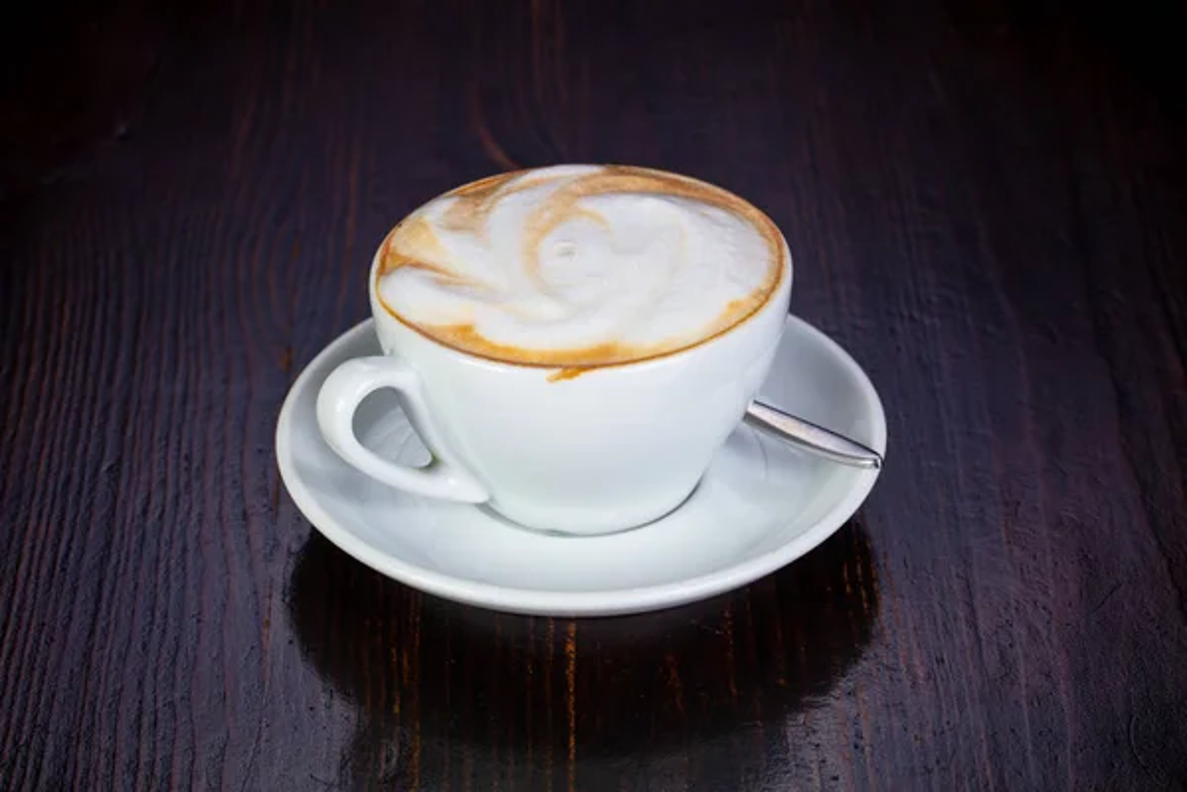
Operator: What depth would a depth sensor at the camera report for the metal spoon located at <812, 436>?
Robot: Approximately 56.1 cm.
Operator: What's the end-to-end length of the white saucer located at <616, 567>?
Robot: Approximately 13.9 cm.
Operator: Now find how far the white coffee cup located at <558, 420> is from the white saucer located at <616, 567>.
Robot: Approximately 4.7 cm.
